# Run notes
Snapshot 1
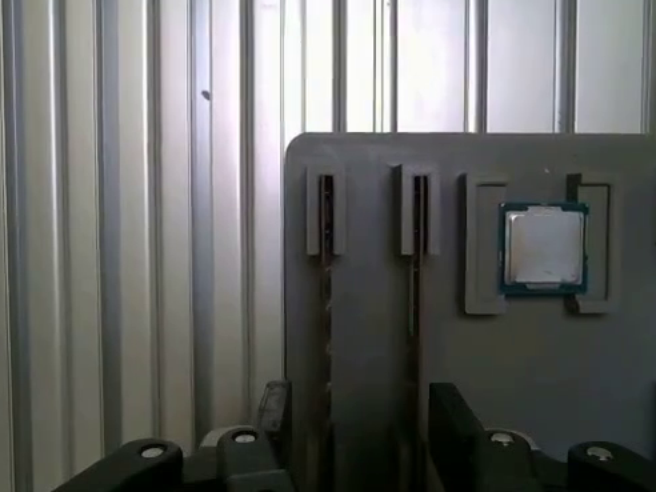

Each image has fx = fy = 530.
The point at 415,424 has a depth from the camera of 22.2 centimetres.
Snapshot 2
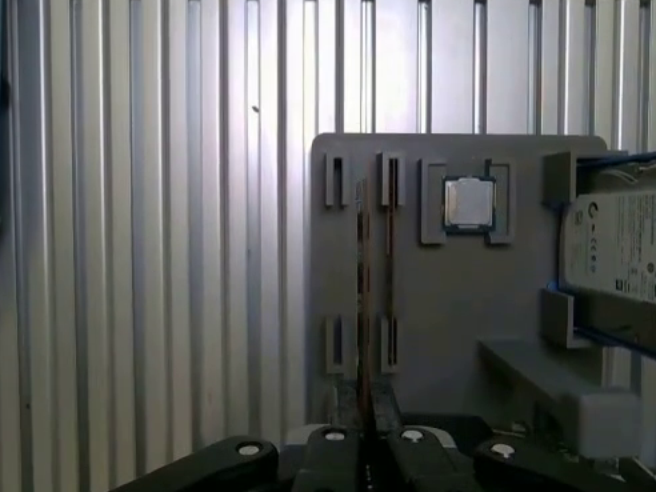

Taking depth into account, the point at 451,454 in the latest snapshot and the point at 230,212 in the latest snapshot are 27.5 centimetres apart.
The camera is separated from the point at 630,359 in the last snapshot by 38.2 centimetres.
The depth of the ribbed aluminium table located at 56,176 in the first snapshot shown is 22.6 centimetres.
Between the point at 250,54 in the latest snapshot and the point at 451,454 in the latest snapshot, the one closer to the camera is the point at 451,454 in the latest snapshot.
